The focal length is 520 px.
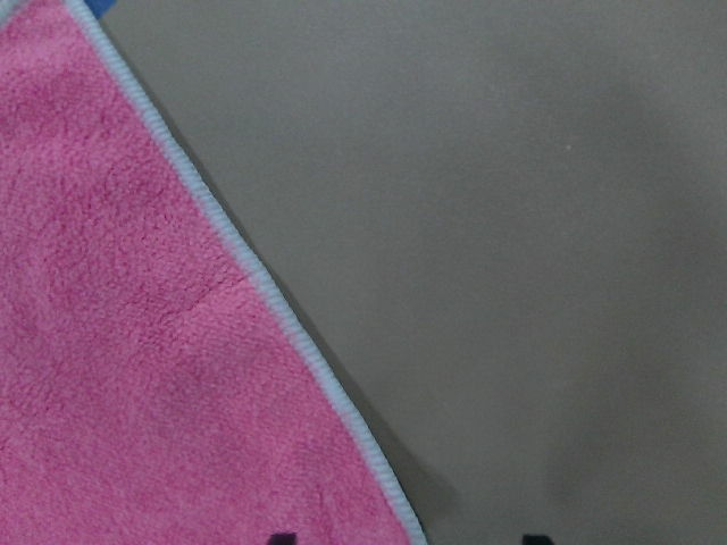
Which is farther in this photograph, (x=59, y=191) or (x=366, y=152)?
(x=59, y=191)

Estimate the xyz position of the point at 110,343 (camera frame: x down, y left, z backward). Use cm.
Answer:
(2.6, 9.0, -18.7)

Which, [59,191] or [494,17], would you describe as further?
[59,191]

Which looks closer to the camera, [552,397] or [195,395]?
[552,397]

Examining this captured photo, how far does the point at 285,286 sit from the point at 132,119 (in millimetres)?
79

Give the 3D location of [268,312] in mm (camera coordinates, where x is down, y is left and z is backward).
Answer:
(14, 31, -173)

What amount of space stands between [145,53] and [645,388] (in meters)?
0.192

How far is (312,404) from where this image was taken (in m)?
0.171

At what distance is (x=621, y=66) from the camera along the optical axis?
148mm

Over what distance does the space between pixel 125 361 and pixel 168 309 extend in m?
0.026

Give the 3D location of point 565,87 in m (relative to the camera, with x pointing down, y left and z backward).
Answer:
(-0.053, -0.058, -0.152)

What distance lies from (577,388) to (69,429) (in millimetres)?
178

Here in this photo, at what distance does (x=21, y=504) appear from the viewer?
200mm

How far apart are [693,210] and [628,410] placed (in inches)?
2.36

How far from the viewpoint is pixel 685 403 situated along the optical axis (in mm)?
150

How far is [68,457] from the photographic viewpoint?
0.635ft

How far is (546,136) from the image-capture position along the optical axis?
0.503ft

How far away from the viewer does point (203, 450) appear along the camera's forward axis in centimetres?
18.0

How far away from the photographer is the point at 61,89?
7.27 inches

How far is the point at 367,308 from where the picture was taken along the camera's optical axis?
0.551 ft

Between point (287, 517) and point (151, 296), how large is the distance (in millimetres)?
88
